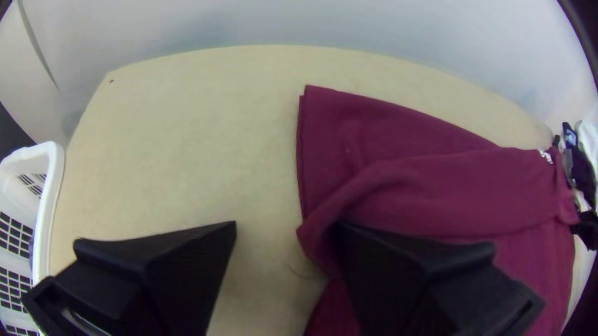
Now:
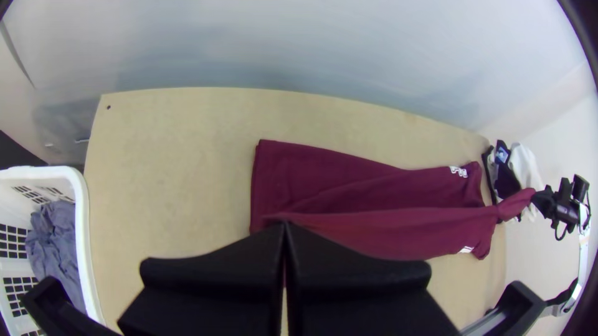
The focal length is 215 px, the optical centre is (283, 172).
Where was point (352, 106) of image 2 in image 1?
[425, 70]
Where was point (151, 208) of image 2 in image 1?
[121, 193]
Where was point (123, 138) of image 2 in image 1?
[114, 108]
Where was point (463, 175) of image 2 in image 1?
[549, 160]
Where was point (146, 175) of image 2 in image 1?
[127, 148]
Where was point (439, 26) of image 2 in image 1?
out of view
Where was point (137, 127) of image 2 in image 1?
[134, 94]
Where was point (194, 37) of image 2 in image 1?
[218, 14]
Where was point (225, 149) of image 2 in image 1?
[249, 107]
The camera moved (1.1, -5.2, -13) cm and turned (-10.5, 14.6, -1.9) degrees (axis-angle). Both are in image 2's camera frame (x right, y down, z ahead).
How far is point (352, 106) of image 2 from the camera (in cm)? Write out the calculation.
Same point in image 1: (425, 70)
Lens distortion: too large to triangulate
Depth by eye ≈ 35.8 cm
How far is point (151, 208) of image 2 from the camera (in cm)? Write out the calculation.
Same point in image 1: (121, 193)
Lens distortion: too large to triangulate
Depth by eye ≈ 22.3 cm
